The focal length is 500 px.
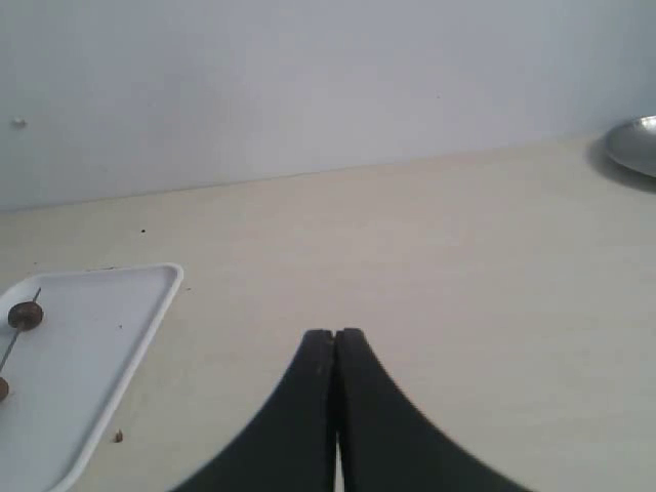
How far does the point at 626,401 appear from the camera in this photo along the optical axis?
0.317m

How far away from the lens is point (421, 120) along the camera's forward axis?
2.119 feet

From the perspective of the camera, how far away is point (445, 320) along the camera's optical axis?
40.1 centimetres

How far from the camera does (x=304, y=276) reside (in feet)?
1.579

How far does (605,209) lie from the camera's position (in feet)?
1.659

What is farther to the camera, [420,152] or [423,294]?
[420,152]

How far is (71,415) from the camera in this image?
1.218ft

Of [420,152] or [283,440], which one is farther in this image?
[420,152]

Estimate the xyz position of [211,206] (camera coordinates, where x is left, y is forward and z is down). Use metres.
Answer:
(0.145, 0.642, -0.026)

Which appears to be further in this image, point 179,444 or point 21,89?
point 21,89

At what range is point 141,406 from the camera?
37.1cm

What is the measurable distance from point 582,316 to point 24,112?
26.18 inches

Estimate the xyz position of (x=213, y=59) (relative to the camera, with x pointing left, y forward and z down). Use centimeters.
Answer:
(13.4, 60.5, -19.9)

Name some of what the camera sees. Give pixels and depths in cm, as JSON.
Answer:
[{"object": "tray", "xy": [104, 328], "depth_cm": 45.5}, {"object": "date", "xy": [26, 315], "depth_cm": 46.2}, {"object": "metal dish", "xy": [634, 147], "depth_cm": 60.5}]

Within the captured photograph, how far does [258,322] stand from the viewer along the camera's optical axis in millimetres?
432

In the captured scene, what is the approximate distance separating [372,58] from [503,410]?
42.7cm

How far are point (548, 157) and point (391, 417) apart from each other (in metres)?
0.617

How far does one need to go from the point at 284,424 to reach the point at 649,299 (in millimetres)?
403
